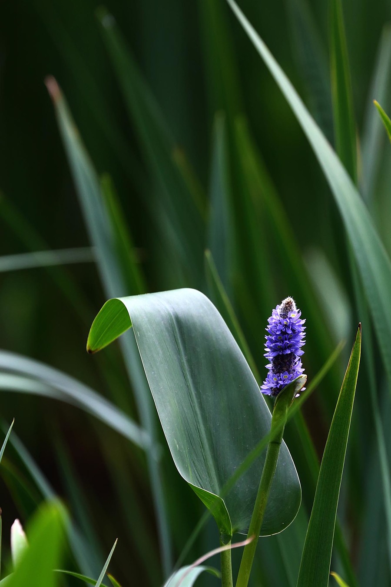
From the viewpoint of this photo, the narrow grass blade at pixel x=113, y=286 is 733 mm away.
